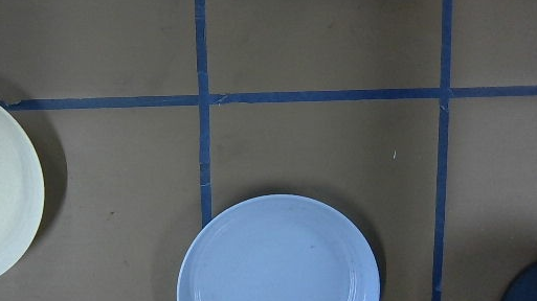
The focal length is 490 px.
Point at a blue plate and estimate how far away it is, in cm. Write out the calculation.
Pixel: (277, 288)
Edges: (177, 291), (379, 291)
Size in the image = 379 - 177 = 202 px
Actual size ≈ 20.0 cm
Distance = focal length · actual size / size in the image = 490 · 20.0 / 202 = 48.5 cm
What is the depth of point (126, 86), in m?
0.47
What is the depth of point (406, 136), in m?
0.49
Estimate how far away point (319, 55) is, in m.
0.48
